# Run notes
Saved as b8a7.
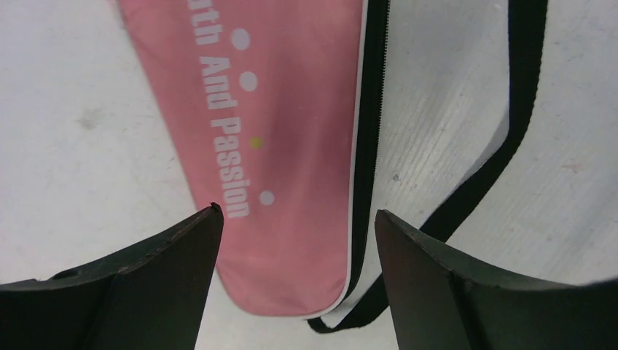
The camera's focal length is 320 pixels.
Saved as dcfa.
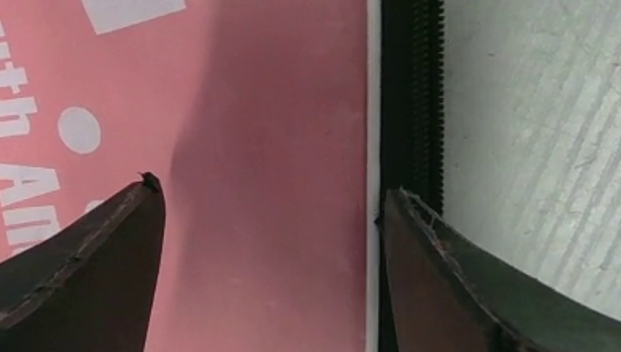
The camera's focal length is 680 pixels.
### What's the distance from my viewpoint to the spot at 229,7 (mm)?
154

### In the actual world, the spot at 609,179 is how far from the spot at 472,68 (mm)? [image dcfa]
39

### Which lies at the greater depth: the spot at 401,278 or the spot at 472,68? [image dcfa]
spot at 472,68

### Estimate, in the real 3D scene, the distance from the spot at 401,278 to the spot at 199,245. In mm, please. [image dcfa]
69

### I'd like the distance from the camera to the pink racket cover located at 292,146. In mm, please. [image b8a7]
204

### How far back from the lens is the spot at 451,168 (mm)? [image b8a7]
207

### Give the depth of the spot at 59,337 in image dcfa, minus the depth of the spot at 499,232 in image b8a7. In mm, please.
-129

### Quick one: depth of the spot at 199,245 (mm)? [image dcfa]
177

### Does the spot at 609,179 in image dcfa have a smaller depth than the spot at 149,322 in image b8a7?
No.

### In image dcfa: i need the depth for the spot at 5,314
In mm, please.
80

